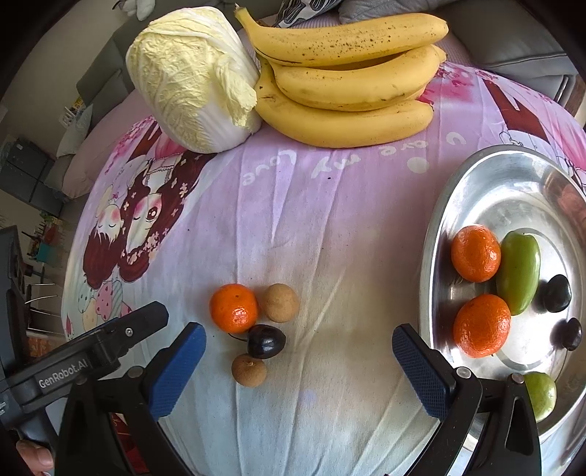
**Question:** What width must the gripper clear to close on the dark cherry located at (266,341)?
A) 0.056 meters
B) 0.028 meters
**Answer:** B

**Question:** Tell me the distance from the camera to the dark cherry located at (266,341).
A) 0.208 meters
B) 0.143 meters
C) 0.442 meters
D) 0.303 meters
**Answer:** B

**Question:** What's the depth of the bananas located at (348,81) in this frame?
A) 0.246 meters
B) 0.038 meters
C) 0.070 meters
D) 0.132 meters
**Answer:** D

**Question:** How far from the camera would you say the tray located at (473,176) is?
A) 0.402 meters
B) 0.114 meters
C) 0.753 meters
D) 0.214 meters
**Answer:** B

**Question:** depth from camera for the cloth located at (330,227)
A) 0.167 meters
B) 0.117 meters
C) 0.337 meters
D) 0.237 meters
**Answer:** A

